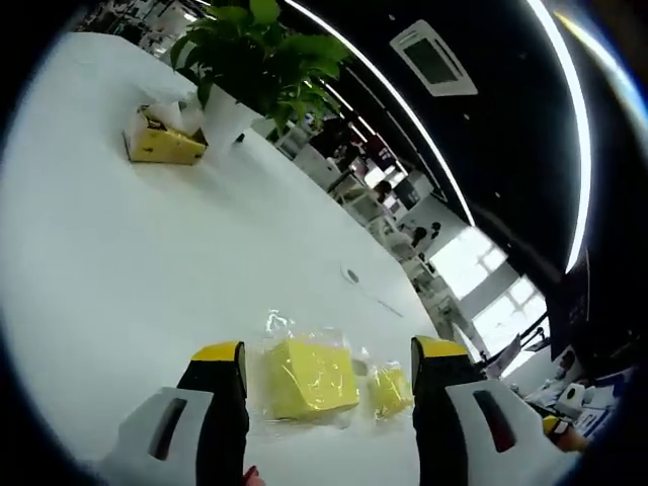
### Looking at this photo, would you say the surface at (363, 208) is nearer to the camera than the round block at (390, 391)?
No

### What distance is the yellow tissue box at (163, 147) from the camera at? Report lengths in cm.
Estimated at 20.2 cm.

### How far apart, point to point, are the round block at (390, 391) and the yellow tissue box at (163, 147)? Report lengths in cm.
Just about 45.1 cm.

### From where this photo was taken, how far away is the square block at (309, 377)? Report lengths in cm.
Approximately 15.7 cm.

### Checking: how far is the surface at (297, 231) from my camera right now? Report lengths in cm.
That's 44.4 cm.

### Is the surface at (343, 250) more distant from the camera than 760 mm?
No

